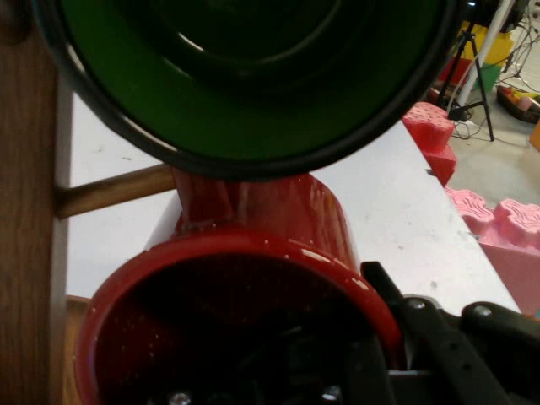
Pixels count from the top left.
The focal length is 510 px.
The surface at [85, 359] lies at roughly 136 mm from the camera.
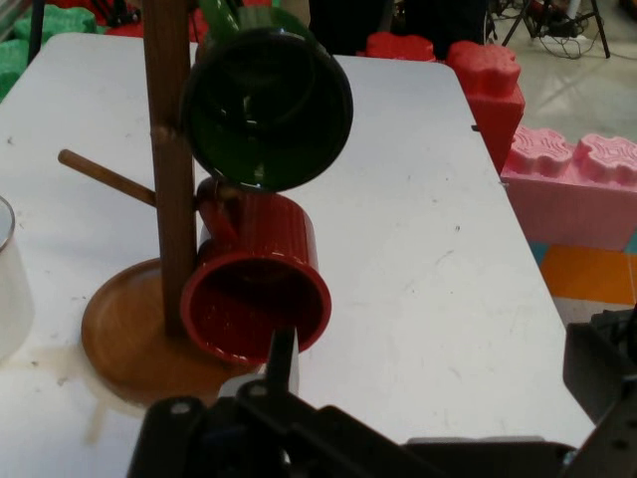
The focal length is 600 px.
The surface at [537, 319] lies at roughly 540 mm from the camera.
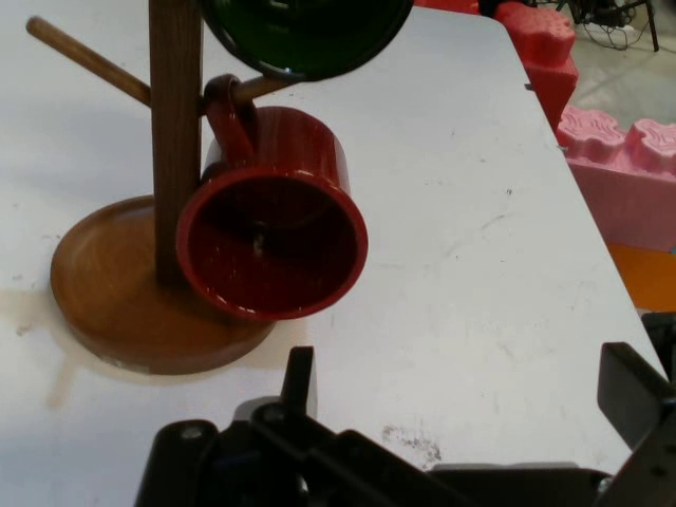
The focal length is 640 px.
The surface at [287, 313] lies at roughly 358 mm from the camera.
